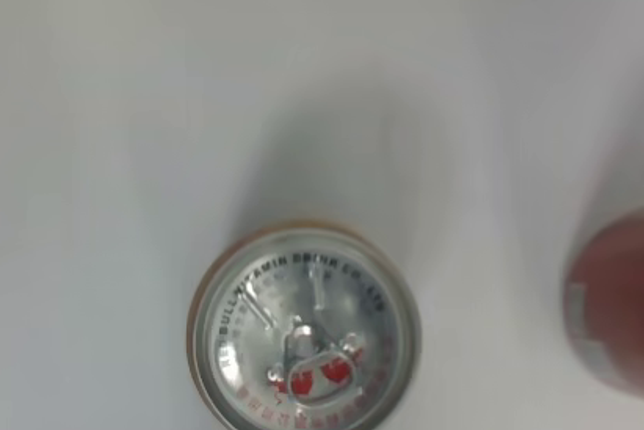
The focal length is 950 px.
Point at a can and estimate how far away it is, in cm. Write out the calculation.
Position in the image: (304, 333)
Edge pixels: (220, 420), (384, 255)
Size in pixels = √((384 − 220)² + (420 − 255)²) = 233 px
Real size ≈ 5.9 cm
Distance = focal length × real size / size in pixels = 950 × 5.9 / 233 = 24.1 cm
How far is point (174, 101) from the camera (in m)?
0.329
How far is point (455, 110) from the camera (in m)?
0.330
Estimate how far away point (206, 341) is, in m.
0.243
